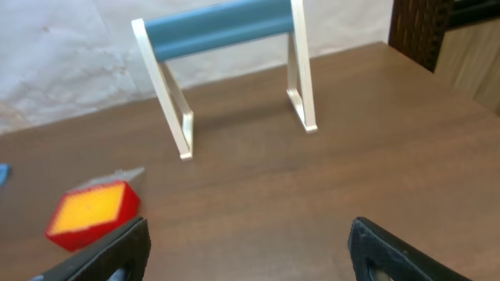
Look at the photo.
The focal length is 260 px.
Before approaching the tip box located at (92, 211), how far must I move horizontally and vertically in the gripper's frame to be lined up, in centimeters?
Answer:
27.4 cm to the left, 23.9 cm down.
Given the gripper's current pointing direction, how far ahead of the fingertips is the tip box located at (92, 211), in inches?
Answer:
About 9.9 in.
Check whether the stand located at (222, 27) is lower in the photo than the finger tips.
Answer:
No.
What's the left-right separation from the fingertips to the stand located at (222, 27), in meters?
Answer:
0.054 m to the left.
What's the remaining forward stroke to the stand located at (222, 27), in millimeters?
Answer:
About 416 mm.
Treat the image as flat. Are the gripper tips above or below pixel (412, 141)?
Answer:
Below.
